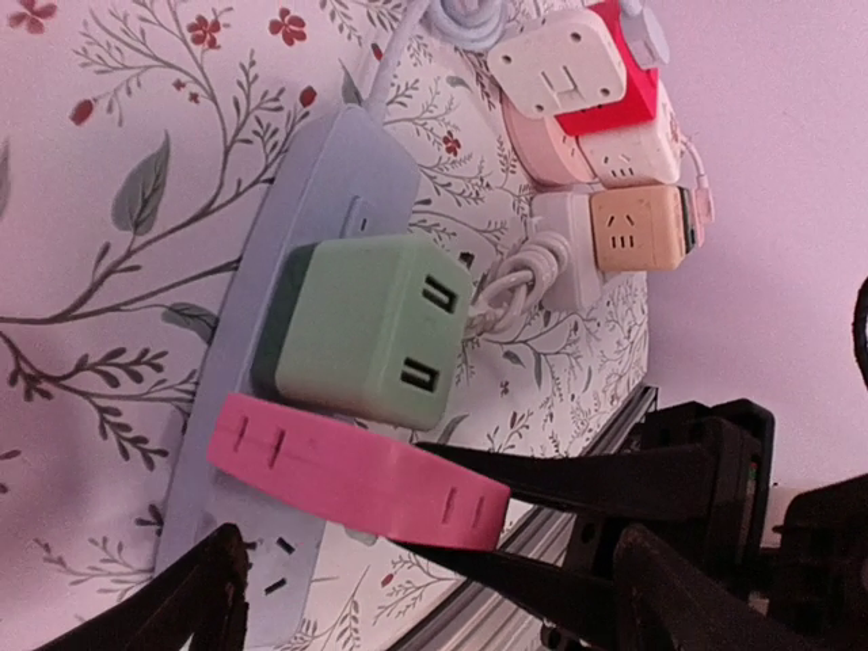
Using pixel coordinates with the origin at the top-left corner, does the power strip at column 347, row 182 have a smaller x value than the white plug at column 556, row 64? Answer in JSON.
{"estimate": "yes"}
Is nudging the white plug to the left in the camera frame the way to close the gap between it and the gripper? Answer in JSON.
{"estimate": "yes"}
Moving straight from the camera at a steady speed, which of the power strip or the white plug would be reached later? Answer in JSON.
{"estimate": "the white plug"}
